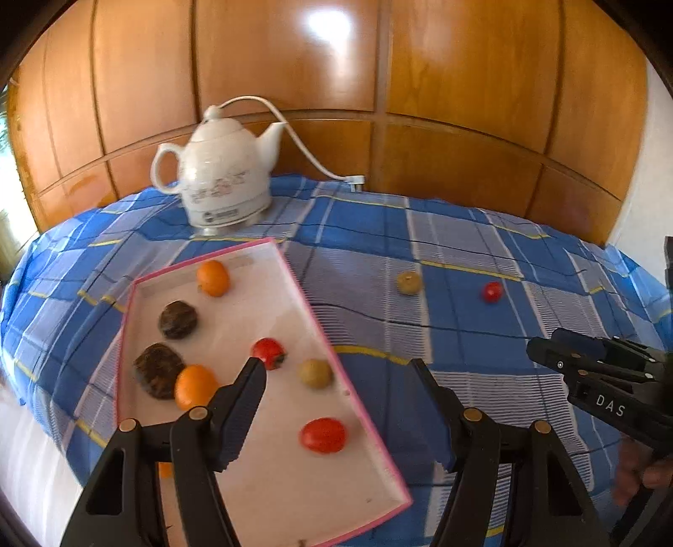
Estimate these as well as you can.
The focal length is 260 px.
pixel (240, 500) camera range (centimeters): 13
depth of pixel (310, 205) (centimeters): 42
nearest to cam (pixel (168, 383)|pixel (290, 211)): pixel (168, 383)
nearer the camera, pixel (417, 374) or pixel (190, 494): pixel (190, 494)
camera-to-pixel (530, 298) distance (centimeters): 28
